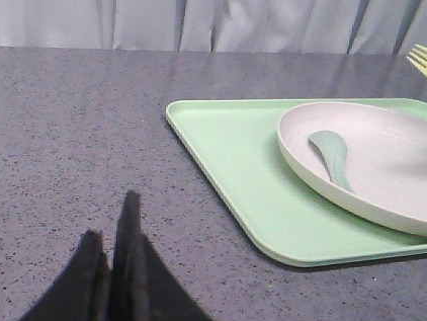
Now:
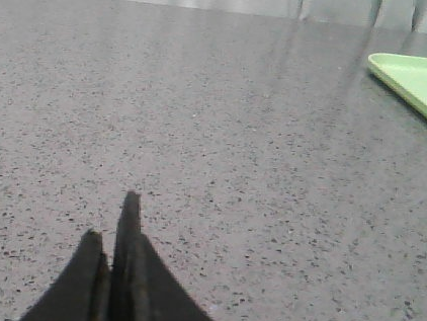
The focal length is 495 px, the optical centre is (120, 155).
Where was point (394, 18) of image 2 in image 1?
[195, 41]
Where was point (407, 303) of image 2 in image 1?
out of view
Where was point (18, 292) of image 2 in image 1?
out of view
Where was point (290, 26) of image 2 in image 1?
[104, 62]
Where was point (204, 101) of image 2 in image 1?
[11, 200]
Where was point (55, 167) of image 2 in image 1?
out of view
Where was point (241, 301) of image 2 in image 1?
out of view
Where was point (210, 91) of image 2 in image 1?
[18, 182]
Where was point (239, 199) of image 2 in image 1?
out of view
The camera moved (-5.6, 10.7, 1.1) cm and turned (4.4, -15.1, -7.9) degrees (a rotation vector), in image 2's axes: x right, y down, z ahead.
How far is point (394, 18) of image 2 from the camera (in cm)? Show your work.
In image 1: (195, 41)
Lens distortion: small
With the camera's turn undone = (195, 41) rotated by (-4.4, 15.1, 7.9) degrees = (349, 94)
Parallax in y = 94 - 18 = 76 px
Pixels from centre = 94 - 155 = -61 px
Depth = (focal length × move down - pixels from centre × move ahead) / parallax = (495 × 10.7 - (-61) × 1.1) / 76 = (5296.5 - (-67.1)) / 76 = 5363.6 / 76 = 70.6 cm
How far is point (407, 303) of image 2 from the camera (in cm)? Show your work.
In image 1: out of view, so can't triangulate
Depth by eye ≈ 21.6 cm
